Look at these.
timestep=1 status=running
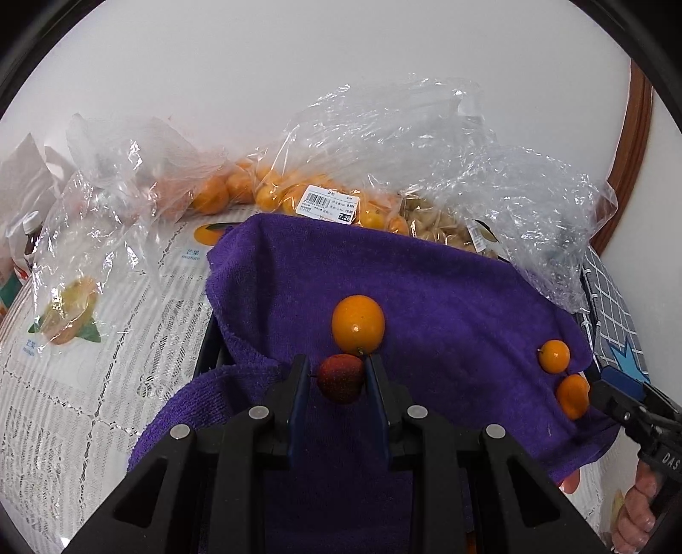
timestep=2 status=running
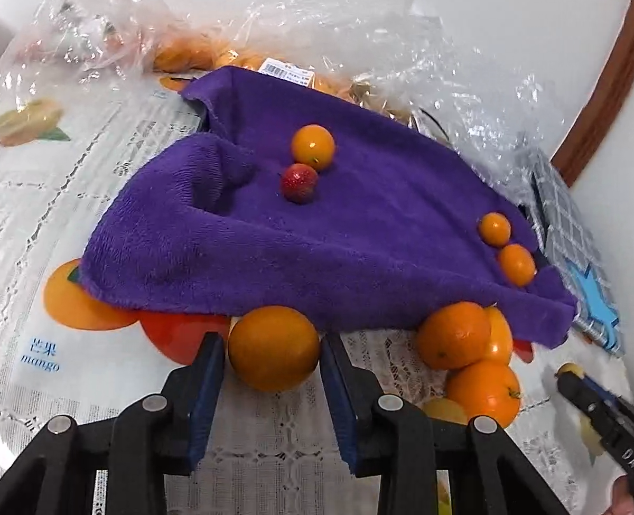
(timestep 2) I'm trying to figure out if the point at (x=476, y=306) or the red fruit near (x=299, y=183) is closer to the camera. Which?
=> the point at (x=476, y=306)
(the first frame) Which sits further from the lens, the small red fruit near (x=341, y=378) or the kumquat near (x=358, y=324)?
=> the kumquat
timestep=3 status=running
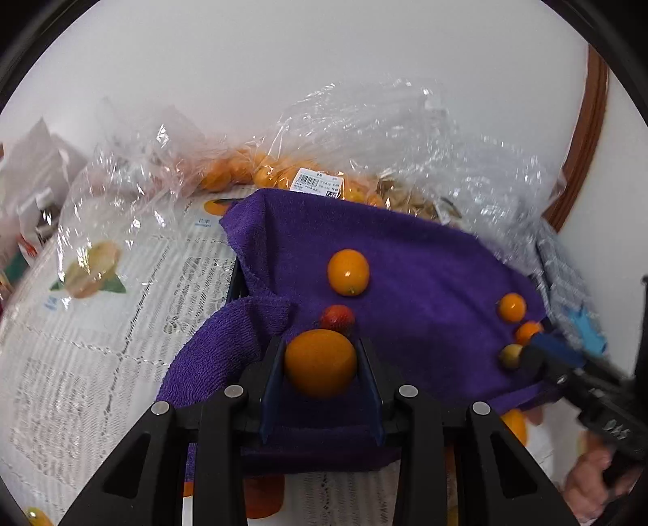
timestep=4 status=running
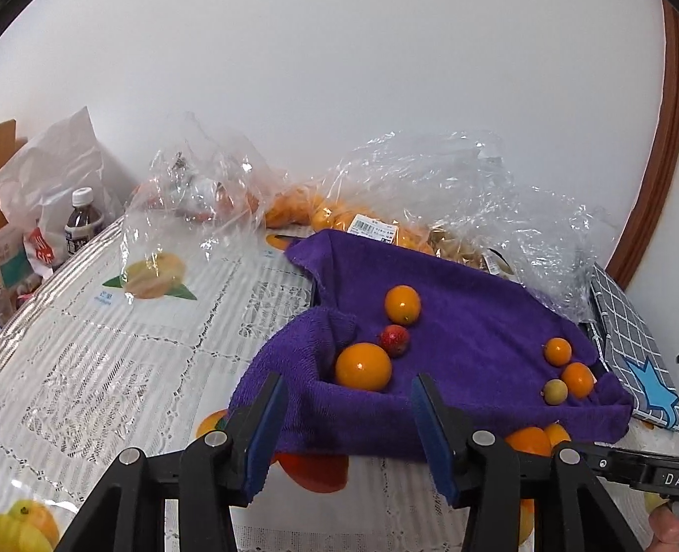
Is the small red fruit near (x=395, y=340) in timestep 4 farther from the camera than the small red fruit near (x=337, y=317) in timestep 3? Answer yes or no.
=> yes
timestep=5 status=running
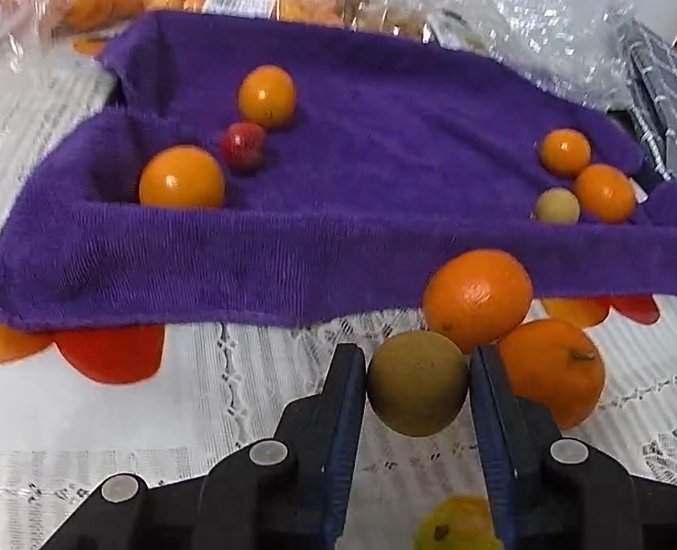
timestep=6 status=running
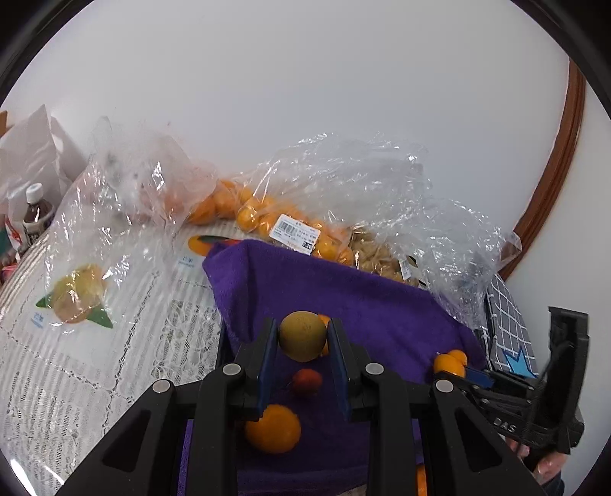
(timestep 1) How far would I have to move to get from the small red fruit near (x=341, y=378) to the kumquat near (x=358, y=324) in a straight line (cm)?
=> ~4.1cm
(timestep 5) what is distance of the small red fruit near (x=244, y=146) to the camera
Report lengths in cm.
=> ~21.6cm
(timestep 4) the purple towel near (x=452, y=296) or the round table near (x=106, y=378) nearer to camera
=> the round table
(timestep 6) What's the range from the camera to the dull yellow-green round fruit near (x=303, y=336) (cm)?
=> ~11.3cm
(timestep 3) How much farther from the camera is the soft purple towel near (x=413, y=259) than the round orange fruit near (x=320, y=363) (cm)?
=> ~15.5cm
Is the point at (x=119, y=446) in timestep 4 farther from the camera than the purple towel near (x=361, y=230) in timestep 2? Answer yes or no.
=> no
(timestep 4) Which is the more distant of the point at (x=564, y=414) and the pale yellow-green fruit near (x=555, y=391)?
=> the pale yellow-green fruit near (x=555, y=391)
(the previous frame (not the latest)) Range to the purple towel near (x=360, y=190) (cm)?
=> ~23.9cm
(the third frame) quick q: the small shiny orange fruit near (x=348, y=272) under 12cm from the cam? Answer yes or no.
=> no
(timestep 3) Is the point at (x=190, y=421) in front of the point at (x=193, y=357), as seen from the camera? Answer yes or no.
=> yes
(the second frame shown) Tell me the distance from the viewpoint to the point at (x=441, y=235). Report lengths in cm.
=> ~25.6cm
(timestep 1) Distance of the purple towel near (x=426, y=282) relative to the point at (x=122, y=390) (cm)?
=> ~24.5cm
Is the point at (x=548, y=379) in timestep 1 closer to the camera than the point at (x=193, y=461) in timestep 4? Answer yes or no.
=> no
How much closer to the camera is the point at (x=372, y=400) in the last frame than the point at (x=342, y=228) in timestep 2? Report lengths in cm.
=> 13.6cm
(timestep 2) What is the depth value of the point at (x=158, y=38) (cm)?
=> ~23.4cm
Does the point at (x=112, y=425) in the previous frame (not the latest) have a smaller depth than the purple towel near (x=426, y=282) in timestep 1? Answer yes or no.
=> yes
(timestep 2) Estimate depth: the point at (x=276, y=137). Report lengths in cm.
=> ~24.9cm
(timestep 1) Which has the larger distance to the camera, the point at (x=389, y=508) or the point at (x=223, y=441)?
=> the point at (x=389, y=508)
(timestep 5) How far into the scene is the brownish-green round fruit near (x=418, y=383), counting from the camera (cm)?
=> ~11.5cm
